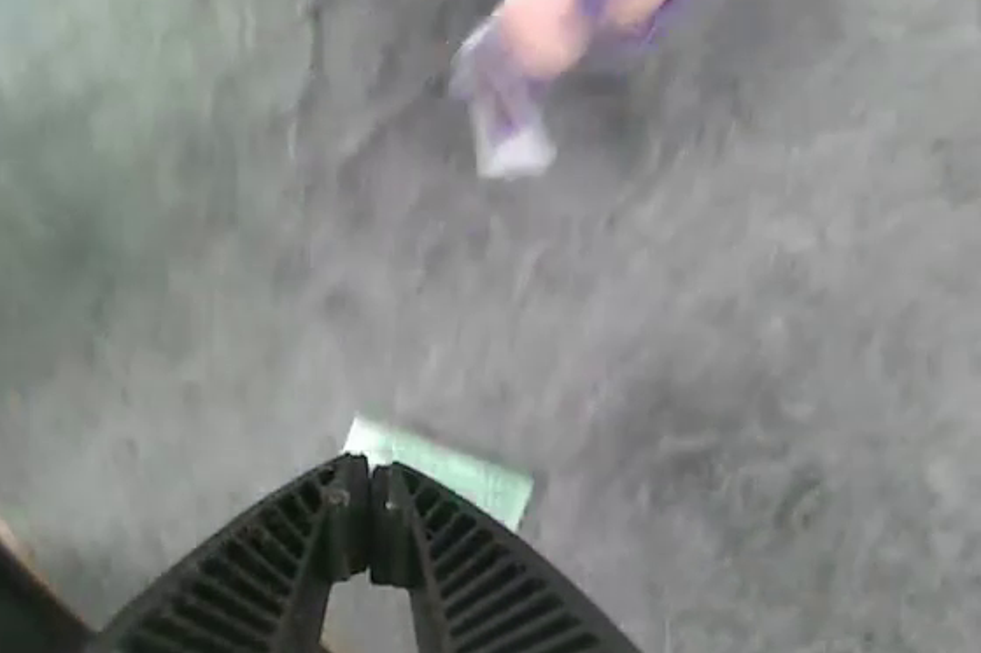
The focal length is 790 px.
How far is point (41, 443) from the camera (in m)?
0.241
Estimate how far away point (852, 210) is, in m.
0.253
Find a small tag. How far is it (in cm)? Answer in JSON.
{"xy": [505, 139], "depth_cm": 24.2}
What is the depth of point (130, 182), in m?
0.235
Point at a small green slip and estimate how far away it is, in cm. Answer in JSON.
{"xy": [452, 466], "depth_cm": 25.2}
